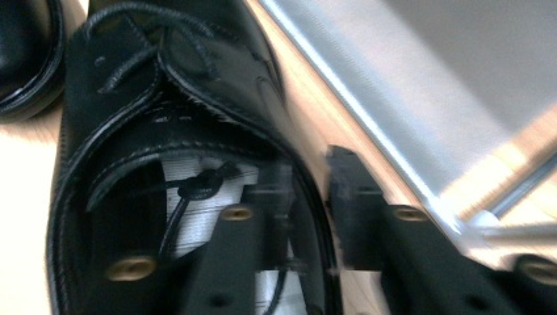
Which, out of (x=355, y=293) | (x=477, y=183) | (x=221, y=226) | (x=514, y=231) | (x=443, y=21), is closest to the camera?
(x=221, y=226)

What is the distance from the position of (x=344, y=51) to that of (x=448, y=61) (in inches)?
3.01

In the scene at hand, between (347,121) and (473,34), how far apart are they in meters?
0.126

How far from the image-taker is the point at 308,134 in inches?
7.21

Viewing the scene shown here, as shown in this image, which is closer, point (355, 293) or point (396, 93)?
point (355, 293)

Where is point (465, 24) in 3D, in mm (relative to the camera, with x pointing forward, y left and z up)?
(217, -143, 102)

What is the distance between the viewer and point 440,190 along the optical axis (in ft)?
0.572

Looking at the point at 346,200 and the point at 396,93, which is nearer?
the point at 346,200

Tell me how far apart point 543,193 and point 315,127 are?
152mm

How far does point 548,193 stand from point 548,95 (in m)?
0.074

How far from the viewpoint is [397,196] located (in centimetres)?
17.5

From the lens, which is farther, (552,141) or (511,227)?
(552,141)

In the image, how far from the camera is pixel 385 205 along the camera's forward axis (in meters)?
0.076

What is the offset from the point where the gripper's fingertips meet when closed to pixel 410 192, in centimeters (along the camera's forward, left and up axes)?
(6.4, -7.3, -1.5)

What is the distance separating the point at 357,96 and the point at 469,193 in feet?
0.306

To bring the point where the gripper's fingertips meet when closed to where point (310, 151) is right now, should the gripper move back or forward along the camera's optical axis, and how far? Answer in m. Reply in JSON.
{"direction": "forward", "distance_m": 0.067}

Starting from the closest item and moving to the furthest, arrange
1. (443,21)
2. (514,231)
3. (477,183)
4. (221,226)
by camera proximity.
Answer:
(221,226), (514,231), (477,183), (443,21)

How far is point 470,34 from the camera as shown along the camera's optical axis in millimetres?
214

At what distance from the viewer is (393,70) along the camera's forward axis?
20.0 cm

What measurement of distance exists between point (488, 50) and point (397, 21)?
0.070 meters

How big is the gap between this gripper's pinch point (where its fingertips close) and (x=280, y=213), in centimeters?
3.6

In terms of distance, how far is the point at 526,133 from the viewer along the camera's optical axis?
0.193 m

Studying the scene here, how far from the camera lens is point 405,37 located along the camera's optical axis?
0.686ft

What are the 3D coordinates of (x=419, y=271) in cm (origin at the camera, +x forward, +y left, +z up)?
(5.3, -2.7, -2.1)

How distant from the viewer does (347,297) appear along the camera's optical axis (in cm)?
15.7

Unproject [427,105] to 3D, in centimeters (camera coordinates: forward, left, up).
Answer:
(19.4, -10.2, 3.5)

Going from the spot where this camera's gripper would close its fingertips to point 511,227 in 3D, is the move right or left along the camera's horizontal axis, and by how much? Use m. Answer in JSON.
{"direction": "right", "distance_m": 0.097}
